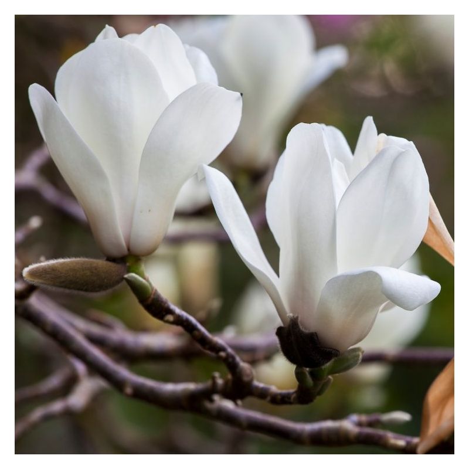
Prompt: The dark bud sheath at column 75, row 274 — how wide is it in reality? Measure in millimeters. No need to be exact. Just the number.
Response: 11

Prompt: Could you tell me how long the dark bud sheath at column 75, row 274 is in the real world? Measure in millimeters. No need to be exact. Just the number.
Response: 36

